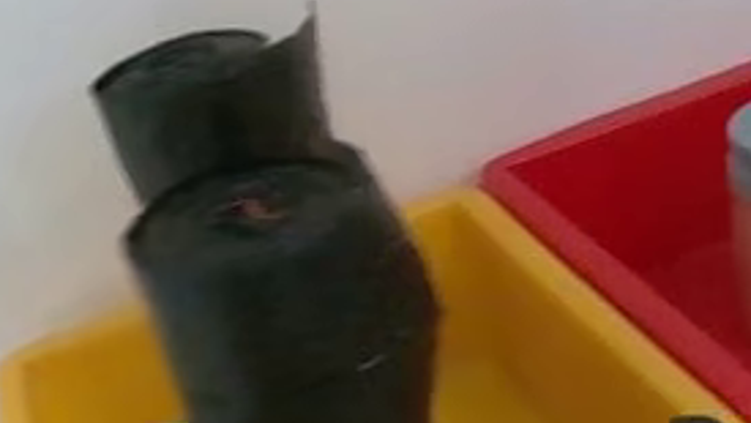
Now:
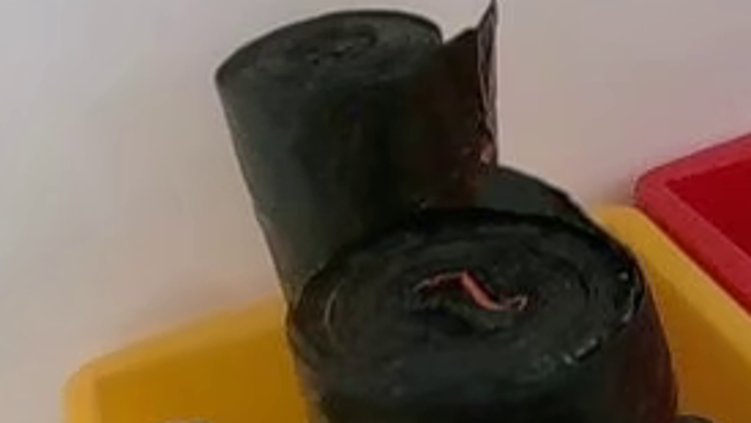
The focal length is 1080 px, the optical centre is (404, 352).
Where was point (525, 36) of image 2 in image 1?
[367, 51]
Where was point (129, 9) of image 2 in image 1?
[21, 46]
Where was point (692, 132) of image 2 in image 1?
[525, 126]
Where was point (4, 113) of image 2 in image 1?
out of view
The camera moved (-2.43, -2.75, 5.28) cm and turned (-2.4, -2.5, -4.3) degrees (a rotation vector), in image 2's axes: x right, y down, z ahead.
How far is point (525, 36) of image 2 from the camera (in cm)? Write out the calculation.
Same point in image 1: (367, 51)
Lens distortion: small
Corrected for the turn = (367, 51) rotated by (2.4, 2.5, 4.3) degrees = (439, 2)
Shift in x = 439 - 525 = -86 px
Pixels from centre = 439 - 404 = 35 px
Depth = (focal length * move right - pixels from centre * move ahead) / shift = (1080 * (-2.43) - 35 * 5.28) / (-86) = (-2624.4 - 184.8) / (-86) = -2809.2 / (-86) = 32.7 cm
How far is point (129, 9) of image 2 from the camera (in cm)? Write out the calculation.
Same point in image 1: (21, 46)
Lens distortion: small
Corrected for the turn = (21, 46) rotated by (2.4, 2.5, 4.3) degrees = (94, -25)
Shift in x = 94 - 129 = -35 px
Pixels from centre = 94 - 404 = -310 px
Depth = (focal length * move right - pixels from centre * move ahead) / shift = (1080 * (-2.43) - (-310) * 5.28) / (-35) = (-2624.4 - (-1636.8)) / (-35) = -987.6 / (-35) = 28.2 cm
